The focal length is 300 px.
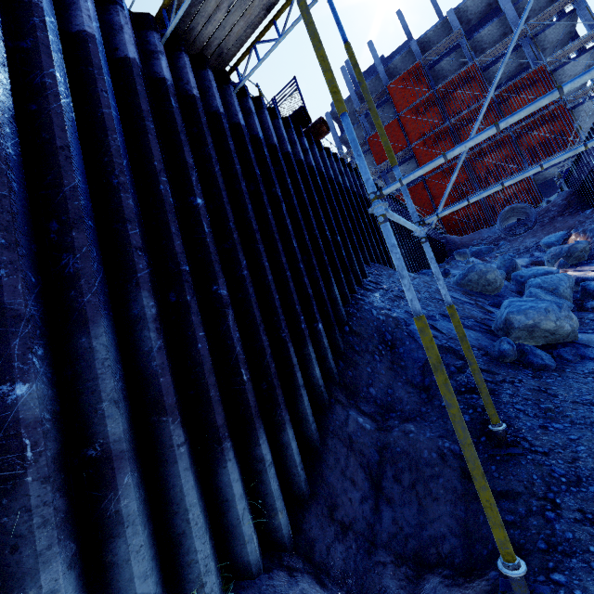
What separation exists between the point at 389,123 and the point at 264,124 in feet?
110

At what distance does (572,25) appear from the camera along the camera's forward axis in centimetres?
2761

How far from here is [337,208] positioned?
7.88 metres

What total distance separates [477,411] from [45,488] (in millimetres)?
4544

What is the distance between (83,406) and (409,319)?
547 centimetres

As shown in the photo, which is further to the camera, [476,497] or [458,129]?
[458,129]

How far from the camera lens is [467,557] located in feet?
9.18

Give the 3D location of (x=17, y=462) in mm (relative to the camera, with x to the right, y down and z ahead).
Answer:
(-1859, 1100, 1973)

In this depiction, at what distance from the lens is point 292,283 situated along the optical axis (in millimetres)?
5098

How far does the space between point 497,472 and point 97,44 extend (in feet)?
22.2

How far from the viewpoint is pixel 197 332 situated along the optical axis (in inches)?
131

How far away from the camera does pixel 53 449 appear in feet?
7.04

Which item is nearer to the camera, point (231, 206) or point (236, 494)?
point (236, 494)

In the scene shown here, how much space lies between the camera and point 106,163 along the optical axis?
3.22m

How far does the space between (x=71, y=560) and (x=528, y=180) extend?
35366mm

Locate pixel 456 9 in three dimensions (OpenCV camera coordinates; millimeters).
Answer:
(16840, -30391, 31422)

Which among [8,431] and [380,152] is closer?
[8,431]

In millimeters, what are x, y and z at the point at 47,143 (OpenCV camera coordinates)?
(-2368, -1460, 2822)

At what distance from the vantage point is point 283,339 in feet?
14.6

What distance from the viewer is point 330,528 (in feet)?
11.3

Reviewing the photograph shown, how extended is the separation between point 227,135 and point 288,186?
1.56m

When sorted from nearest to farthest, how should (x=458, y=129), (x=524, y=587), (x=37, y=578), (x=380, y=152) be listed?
(x=37, y=578) → (x=524, y=587) → (x=458, y=129) → (x=380, y=152)

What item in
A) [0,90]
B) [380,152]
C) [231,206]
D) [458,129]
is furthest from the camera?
[380,152]
